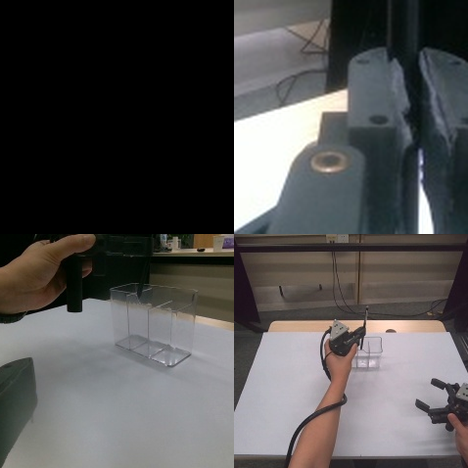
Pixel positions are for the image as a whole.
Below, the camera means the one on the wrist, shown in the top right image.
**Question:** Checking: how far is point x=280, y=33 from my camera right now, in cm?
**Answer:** 209.9cm

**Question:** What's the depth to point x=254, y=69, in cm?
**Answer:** 191.1cm

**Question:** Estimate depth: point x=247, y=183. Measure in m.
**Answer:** 0.352m

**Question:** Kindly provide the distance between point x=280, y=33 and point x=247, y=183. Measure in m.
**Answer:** 1.816m

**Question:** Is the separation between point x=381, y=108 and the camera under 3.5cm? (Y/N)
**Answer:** N

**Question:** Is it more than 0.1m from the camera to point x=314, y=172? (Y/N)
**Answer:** N

